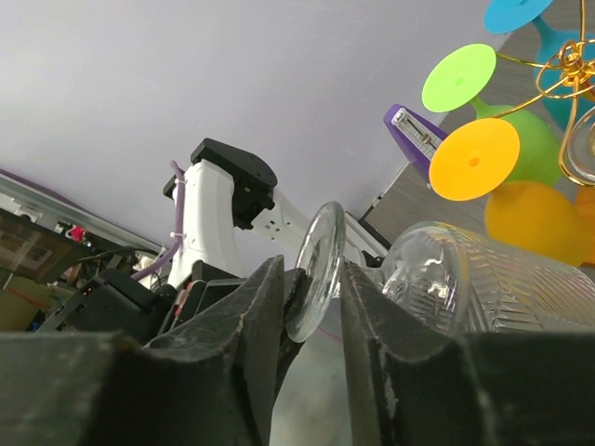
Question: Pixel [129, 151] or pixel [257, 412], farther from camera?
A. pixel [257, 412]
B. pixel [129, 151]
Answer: B

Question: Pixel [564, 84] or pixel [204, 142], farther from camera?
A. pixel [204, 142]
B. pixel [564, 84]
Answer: A

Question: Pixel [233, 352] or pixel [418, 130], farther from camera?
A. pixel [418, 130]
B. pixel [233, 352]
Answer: A

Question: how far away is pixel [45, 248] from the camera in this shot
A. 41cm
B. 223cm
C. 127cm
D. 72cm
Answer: D

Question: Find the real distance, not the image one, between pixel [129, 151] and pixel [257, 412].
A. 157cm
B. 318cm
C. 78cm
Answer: C

